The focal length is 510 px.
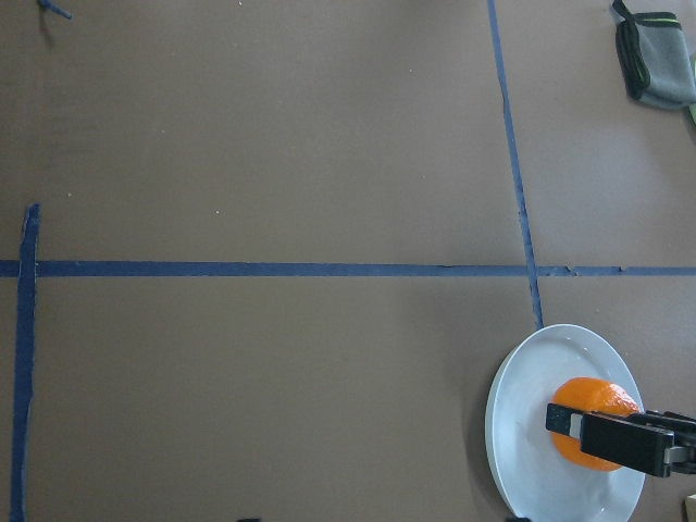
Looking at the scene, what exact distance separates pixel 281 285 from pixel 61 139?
0.169 metres

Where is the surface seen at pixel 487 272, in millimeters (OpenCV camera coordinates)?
(125, 7, 453)

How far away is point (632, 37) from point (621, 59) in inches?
1.08

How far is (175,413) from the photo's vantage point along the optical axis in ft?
1.043

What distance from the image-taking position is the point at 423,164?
0.445 metres

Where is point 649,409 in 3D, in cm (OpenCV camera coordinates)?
(30.6, 14.8, 51.2)

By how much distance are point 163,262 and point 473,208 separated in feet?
0.894

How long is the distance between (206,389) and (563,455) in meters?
0.310

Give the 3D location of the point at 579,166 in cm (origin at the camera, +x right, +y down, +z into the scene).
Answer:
(24.4, -10.3, 53.6)

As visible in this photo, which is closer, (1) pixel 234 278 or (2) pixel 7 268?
(2) pixel 7 268

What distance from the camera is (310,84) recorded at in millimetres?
409

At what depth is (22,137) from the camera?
1.015 feet

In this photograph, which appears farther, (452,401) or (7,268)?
(452,401)

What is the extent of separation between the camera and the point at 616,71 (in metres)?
0.601

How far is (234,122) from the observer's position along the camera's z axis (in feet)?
1.225

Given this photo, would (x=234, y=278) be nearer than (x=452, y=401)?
Yes

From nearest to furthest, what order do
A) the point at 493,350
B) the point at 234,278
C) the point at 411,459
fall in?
the point at 234,278, the point at 411,459, the point at 493,350

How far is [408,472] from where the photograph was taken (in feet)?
1.249

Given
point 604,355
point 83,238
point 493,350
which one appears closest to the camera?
point 83,238

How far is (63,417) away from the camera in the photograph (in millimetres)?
292

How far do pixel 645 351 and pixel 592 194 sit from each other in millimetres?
174

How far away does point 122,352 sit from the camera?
311mm

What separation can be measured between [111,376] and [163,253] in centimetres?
8.3
